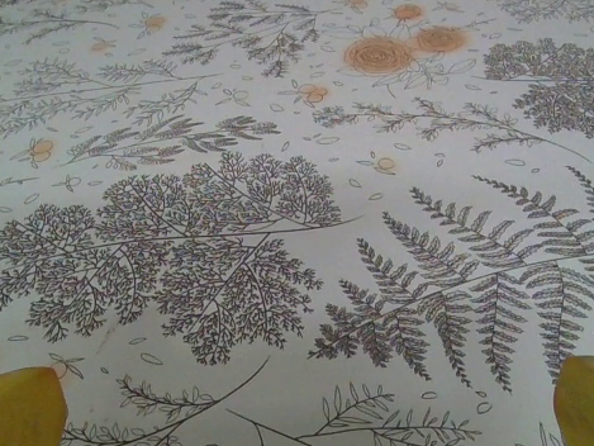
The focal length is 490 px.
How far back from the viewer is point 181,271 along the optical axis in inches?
7.83

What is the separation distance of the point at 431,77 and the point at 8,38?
0.938 feet

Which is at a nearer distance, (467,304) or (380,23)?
(467,304)

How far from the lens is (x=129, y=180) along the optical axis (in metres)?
0.23

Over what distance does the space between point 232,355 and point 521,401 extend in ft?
0.32

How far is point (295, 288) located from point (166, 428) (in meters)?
0.07

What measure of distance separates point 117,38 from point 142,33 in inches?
0.66

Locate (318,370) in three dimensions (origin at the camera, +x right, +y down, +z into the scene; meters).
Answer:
(0.007, 0.050, 0.169)

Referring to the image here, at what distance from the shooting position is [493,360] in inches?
6.56

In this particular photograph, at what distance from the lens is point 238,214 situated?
0.22 metres

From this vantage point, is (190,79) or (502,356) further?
(190,79)

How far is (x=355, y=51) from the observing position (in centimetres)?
29.4

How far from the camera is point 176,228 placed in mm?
214

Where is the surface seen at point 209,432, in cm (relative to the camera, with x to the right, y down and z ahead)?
(-2.8, 6.6, 15.8)

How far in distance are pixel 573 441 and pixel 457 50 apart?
0.25m

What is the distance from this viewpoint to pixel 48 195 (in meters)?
0.23

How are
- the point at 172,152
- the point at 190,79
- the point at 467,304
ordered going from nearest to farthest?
the point at 467,304 < the point at 172,152 < the point at 190,79

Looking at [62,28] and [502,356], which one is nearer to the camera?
[502,356]

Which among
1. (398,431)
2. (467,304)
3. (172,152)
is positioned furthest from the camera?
(172,152)

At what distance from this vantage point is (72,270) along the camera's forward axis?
203 millimetres

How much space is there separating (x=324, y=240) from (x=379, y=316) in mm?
40

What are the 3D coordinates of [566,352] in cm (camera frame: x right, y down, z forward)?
(9.1, 4.4, 16.7)

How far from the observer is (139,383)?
0.17m
